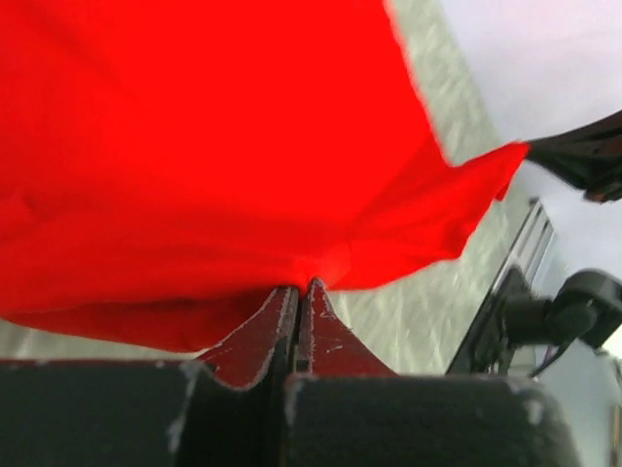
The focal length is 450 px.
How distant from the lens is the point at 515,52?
67.5cm

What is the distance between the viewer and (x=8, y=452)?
0.100 ft

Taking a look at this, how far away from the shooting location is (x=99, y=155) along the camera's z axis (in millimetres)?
267

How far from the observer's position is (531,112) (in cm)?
70.3

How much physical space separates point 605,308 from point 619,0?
409 mm

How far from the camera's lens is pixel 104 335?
0.715 ft

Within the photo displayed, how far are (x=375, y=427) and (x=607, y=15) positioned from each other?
2.466 feet

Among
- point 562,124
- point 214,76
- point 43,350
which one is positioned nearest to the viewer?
point 43,350

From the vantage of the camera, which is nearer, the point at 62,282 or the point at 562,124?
the point at 62,282

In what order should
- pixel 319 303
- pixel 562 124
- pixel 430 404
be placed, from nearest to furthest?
1. pixel 430 404
2. pixel 319 303
3. pixel 562 124

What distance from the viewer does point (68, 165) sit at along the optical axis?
0.255 meters

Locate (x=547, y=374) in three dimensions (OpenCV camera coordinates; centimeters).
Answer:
(36.3, 21.6, 67.4)

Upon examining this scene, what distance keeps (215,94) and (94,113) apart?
84 millimetres

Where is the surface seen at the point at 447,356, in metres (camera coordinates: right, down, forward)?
(0.156, 0.139, 0.507)

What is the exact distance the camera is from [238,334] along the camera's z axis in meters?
0.095

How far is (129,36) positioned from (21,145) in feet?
0.336

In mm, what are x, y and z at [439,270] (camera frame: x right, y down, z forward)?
(153, 44, 531)

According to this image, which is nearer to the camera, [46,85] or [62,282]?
[62,282]

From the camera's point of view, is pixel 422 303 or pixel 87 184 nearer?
pixel 87 184

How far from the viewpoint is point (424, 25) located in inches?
25.32

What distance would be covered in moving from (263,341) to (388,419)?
0.062m

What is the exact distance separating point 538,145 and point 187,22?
34.5 cm

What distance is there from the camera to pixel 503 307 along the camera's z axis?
1.938 feet
